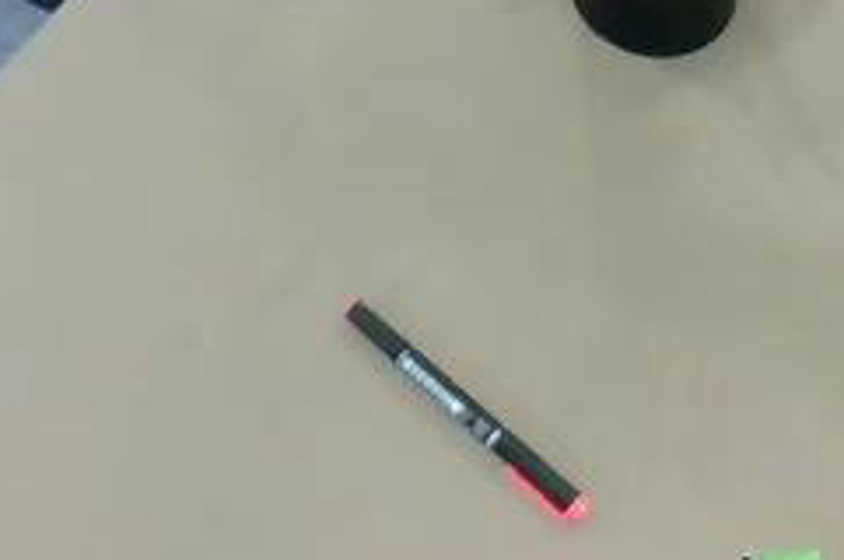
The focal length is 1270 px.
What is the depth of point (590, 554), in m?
0.51
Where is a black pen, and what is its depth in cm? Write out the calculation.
Pixel: (523, 463)
Edge pixels: (347, 312), (586, 519)
Apparent span = √((586 - 347)² + (519 - 312)²) = 316 px
Physical span ≈ 13.5 cm
Distance from the camera = focal length · physical span / apparent span = 1270 · 13.5 / 316 = 54.3 cm
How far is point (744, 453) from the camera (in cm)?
52.3
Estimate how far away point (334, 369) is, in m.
0.55
